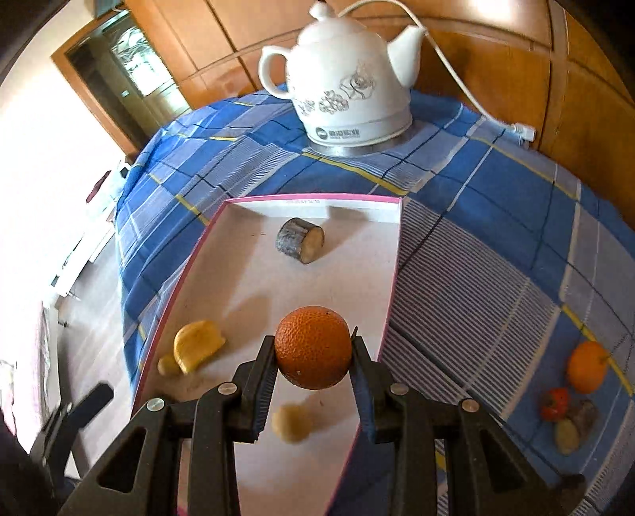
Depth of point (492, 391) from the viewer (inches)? 4.7
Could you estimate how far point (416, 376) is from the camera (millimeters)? 143
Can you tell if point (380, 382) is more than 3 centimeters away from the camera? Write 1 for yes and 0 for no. 1
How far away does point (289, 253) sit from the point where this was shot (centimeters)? 19.5
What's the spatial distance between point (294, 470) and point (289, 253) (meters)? 0.167
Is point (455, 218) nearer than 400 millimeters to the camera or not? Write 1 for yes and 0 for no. 1
